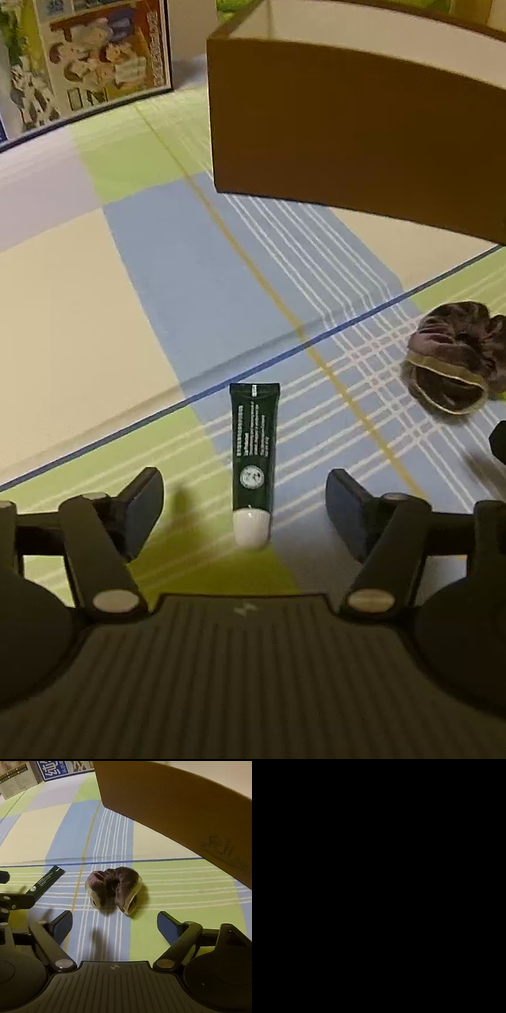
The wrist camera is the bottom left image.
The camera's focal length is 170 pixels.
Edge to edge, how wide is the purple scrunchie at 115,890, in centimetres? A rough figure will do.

about 6 centimetres

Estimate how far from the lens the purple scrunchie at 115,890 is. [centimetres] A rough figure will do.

about 19 centimetres

